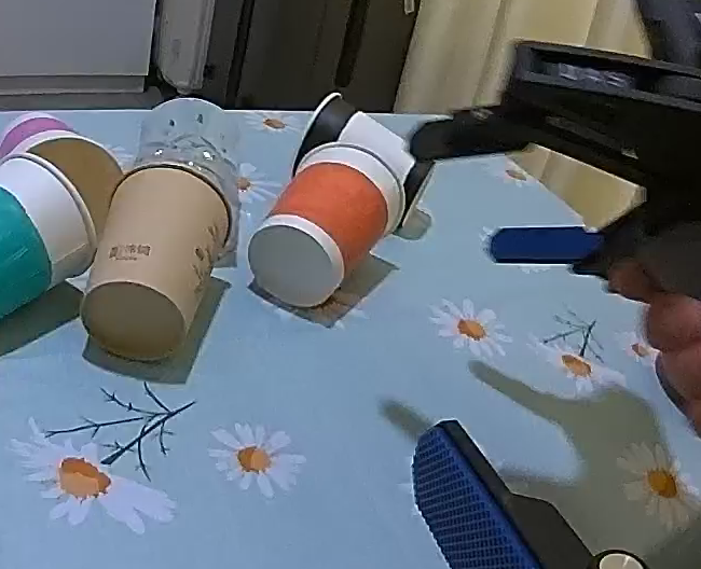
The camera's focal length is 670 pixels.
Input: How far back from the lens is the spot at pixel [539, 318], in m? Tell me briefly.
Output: About 0.447 m.
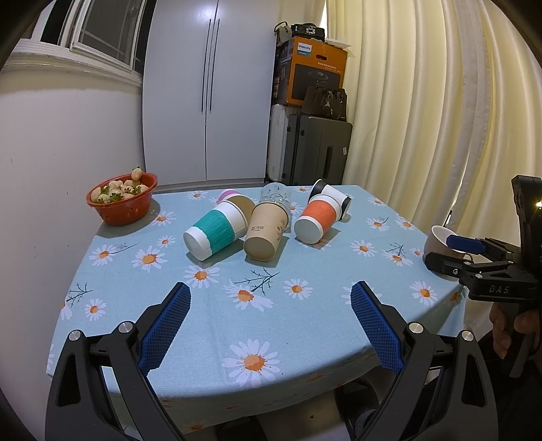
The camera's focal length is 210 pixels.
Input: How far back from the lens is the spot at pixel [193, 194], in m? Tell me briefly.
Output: About 0.530 m.
